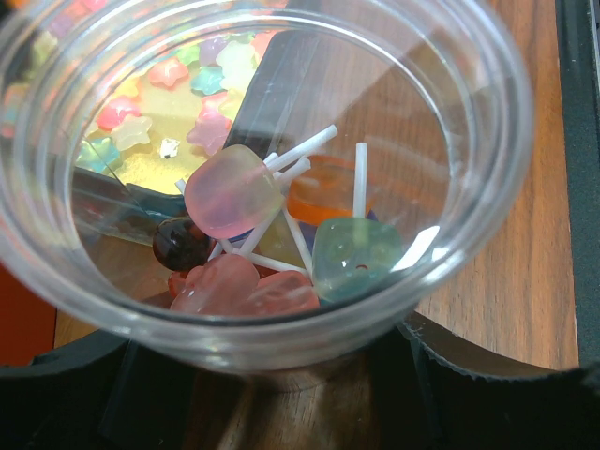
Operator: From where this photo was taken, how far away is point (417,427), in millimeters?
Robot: ~81 millimeters.
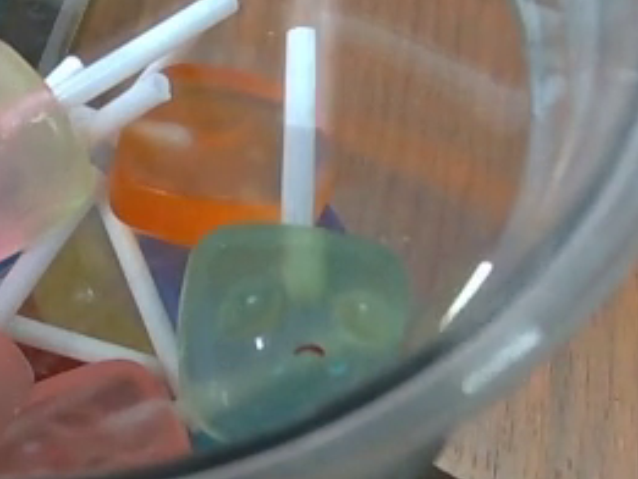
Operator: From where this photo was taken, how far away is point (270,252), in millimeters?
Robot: ~88 millimeters.
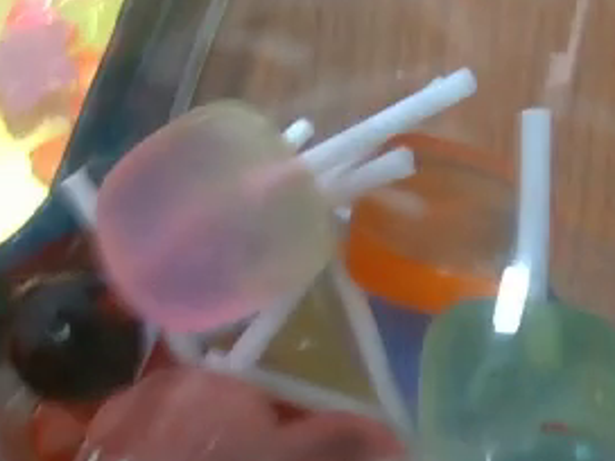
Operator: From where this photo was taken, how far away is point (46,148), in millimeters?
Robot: ~164 millimeters.
